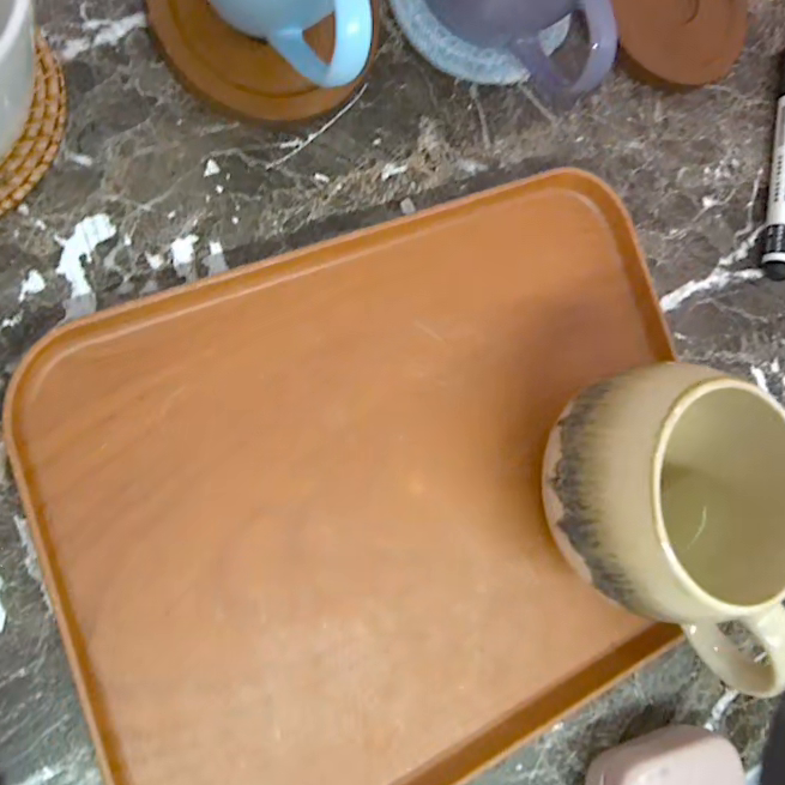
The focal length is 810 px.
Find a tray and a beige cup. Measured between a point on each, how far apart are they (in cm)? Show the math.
Tray: at (334, 625), depth ~ 33.8 cm
Beige cup: at (694, 525), depth ~ 36.0 cm
Offset across the image ~ 16.3 cm
Depth offset = 36.0 - 33.8 = 2.2 cm
Total distance = sqrt(offset across the image**2 + depth offset**2) = sqrt(16.3**2 + 2.2**2) = 16.4 cm
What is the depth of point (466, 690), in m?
0.35
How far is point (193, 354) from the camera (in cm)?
33.6
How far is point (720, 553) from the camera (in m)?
0.34
